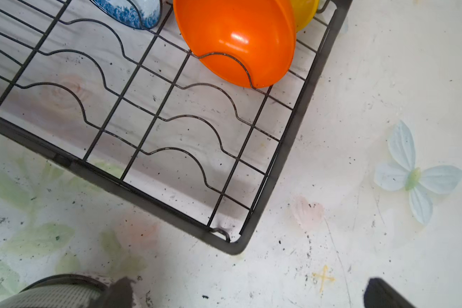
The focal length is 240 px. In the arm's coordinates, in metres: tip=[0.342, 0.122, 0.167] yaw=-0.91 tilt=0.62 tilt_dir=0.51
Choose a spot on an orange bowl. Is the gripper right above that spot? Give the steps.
Orange bowl: at (236, 19)
Where the gripper would land: (234, 245)
Gap right in the image ≈ 0.001 m
Gap up in the image ≈ 0.189 m
Image right, in the arm's axes = (cos(yaw), sin(yaw)) = (cos(-0.91), sin(-0.91)) = (0.614, -0.790)
Image up, in the arm's axes = (-sin(yaw), cos(yaw)) = (0.790, 0.614)
Move = gap right × image right + gap up × image up = 0.001 × (0.614, -0.790) + 0.189 × (0.790, 0.614) = (0.150, 0.115) m
Goal = tip + move = (0.342, 0.122) + (0.150, 0.115) = (0.492, 0.237) m
Length of the move = √(0.150² + 0.115²) = 0.189 m
Lined up (within 0.02 m)? 0.189 ≥ 0.02, so no
